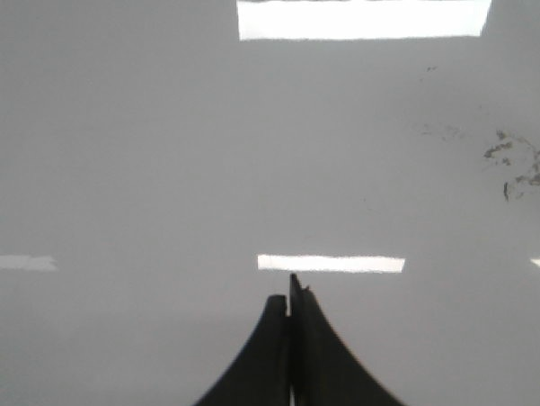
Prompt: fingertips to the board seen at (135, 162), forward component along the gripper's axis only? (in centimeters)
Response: Still 25.1 cm.

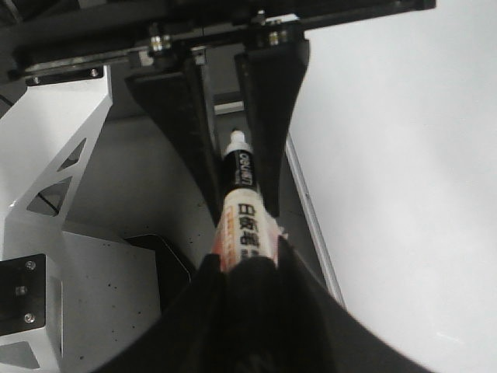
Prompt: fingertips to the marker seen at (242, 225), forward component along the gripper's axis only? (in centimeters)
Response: Still 1.2 cm.

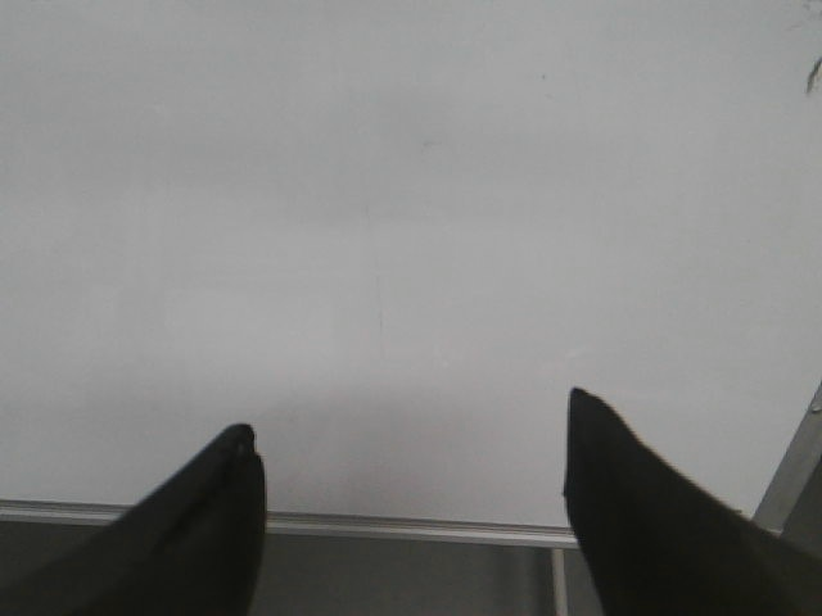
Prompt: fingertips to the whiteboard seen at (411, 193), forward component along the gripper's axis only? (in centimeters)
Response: Still 19.1 cm.

